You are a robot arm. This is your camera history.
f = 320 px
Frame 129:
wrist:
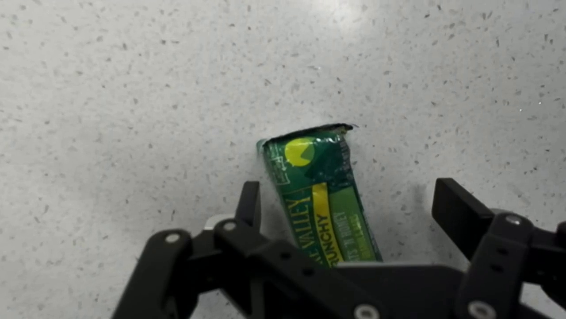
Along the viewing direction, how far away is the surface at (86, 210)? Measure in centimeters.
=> The depth is 18.2 cm.
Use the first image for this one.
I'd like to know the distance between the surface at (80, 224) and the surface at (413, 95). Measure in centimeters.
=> About 19.9 cm, straight-line.
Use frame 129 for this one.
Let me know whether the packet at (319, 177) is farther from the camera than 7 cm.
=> Yes.
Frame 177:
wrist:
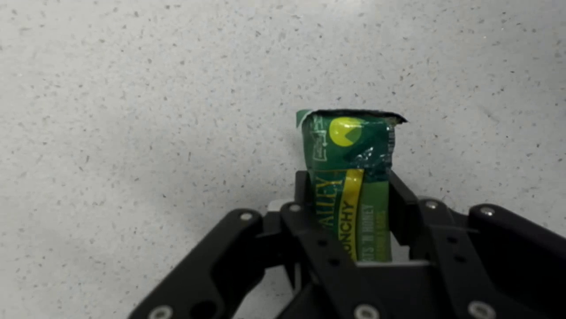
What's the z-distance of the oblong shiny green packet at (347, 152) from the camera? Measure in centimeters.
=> It's 14.1 cm away.
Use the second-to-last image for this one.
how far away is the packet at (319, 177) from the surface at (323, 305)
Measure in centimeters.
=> Around 8.6 cm.
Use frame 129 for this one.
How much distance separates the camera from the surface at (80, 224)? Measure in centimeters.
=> It's roughly 18.3 cm from the lens.
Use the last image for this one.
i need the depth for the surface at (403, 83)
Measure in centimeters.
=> The surface at (403, 83) sits about 20.4 cm away.
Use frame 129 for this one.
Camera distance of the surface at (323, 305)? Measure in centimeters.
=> Somewhere near 7.2 cm.
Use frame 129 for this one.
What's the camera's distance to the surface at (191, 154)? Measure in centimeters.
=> It's 17.7 cm away.
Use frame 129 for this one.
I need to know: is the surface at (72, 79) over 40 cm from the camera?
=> No.
